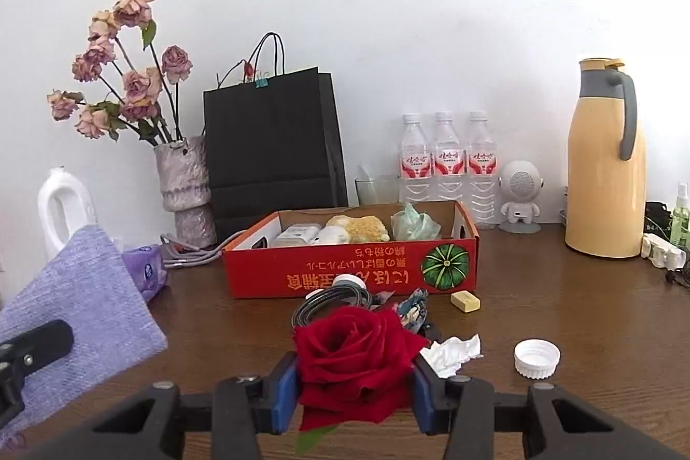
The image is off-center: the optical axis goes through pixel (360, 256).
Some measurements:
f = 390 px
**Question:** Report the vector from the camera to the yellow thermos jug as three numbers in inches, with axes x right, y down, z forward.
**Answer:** 14.6, -7.0, 18.0

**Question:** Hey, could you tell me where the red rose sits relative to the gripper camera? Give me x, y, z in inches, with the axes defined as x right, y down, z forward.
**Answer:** 0.0, 1.1, 4.8

